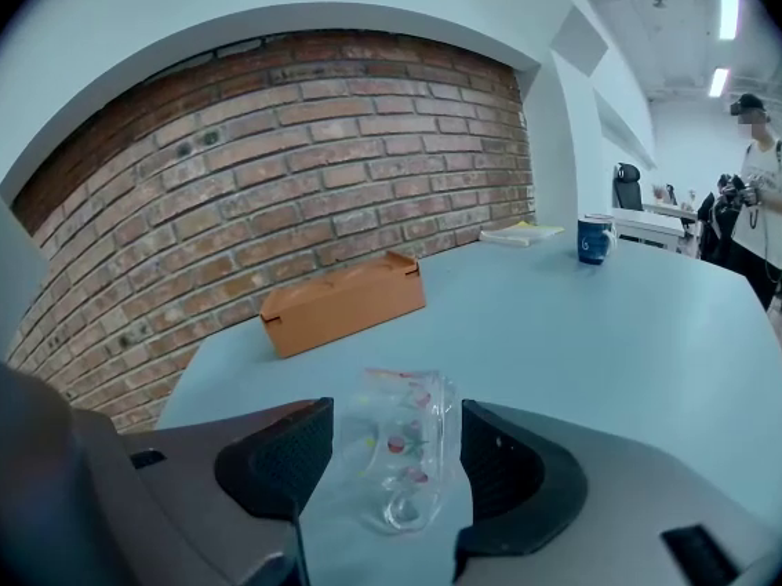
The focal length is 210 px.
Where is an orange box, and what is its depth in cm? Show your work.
Position in the image: (344, 305)
Edges: (265, 329), (420, 276)
Span in the image = √((420 − 265)² + (329 − 276)²) = 164 px
Actual span ≈ 23.8 cm
Distance = focal length × actual span / span in the image = 210 × 23.8 / 164 = 30.5 cm
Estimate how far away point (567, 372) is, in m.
0.165
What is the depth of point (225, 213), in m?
0.378
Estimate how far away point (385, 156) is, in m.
0.476
